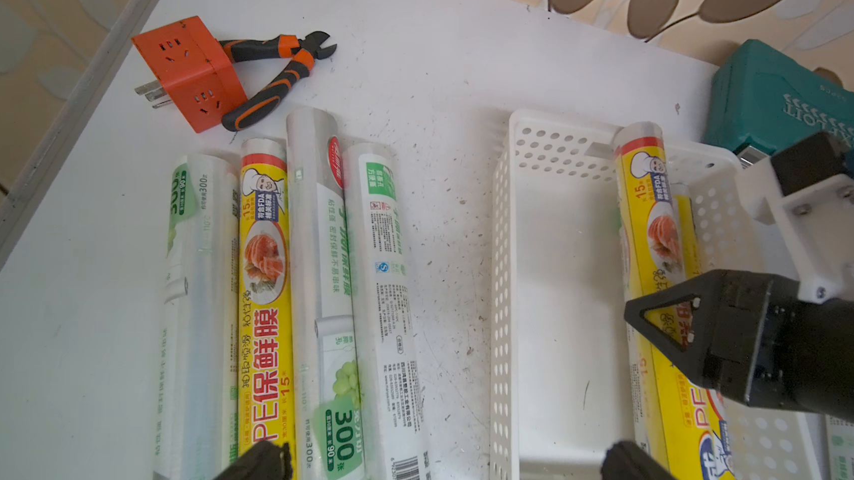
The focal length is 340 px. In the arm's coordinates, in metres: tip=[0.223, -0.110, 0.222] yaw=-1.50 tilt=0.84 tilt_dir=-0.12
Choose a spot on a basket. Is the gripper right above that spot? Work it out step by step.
Basket: at (559, 353)
Spot straight below the gripper: (397, 420)
Gap right in the image ~ 0.162 m
Gap up in the image ~ 0.055 m
Image right, in the arm's axes = (cos(yaw), sin(yaw)) = (cos(-1.50), sin(-1.50)) = (0.071, -0.997)
Image up, in the arm's axes = (-sin(yaw), cos(yaw)) = (0.997, 0.071)
Move = gap right * image right + gap up * image up = 0.162 * (0.071, -0.997) + 0.055 * (0.997, 0.071) = (0.066, -0.158) m
New position = tip + move = (0.223, -0.110) + (0.066, -0.158) = (0.289, -0.268) m
Distance to move = sqrt(0.066**2 + (-0.158)**2) = 0.171 m
Lined up (within 0.02 m)? 0.171 >= 0.02, so no
